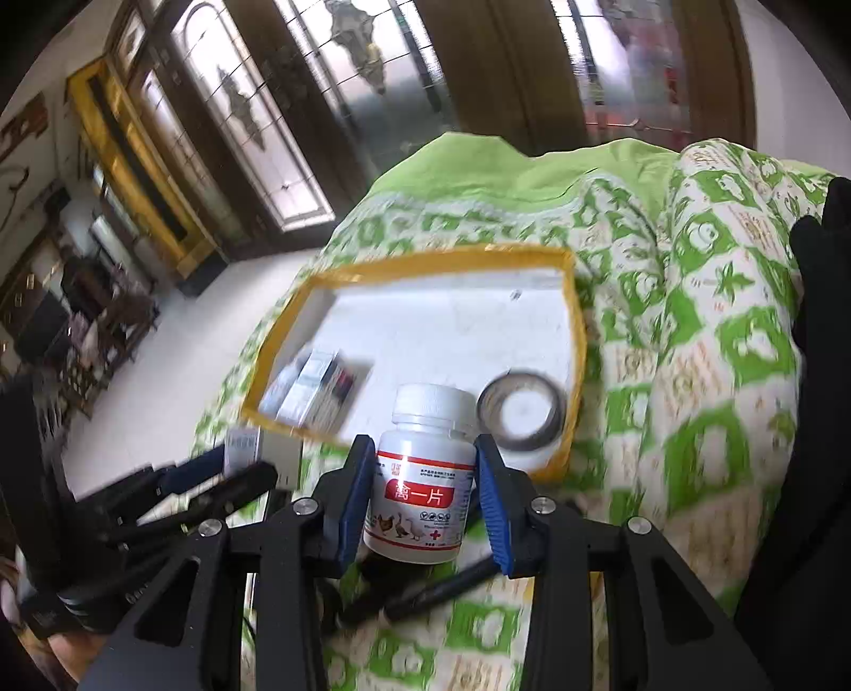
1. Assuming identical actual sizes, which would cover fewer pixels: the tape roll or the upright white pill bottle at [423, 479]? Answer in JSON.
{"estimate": "the tape roll"}
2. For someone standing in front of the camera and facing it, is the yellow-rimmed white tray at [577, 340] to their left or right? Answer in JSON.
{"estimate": "left"}
